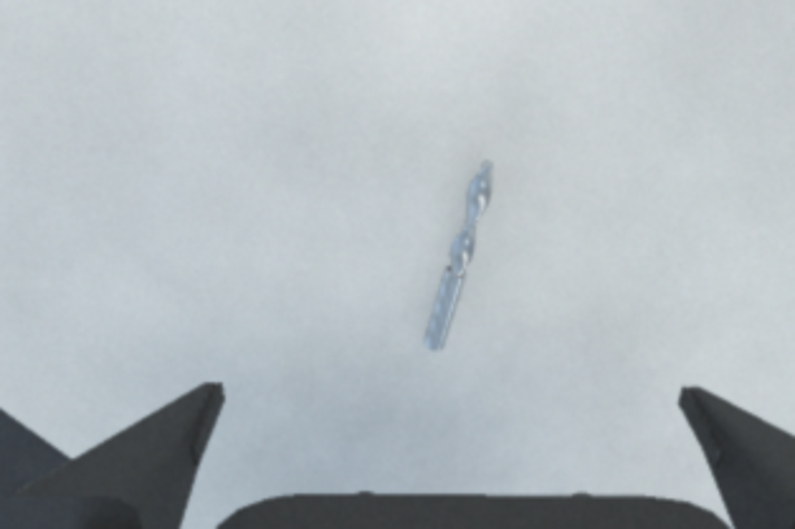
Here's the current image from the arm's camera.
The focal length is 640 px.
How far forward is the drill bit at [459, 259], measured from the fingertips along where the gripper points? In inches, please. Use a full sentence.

For the fingertips to be even with the drill bit at [459, 259], the arm must advance 2.6 in.

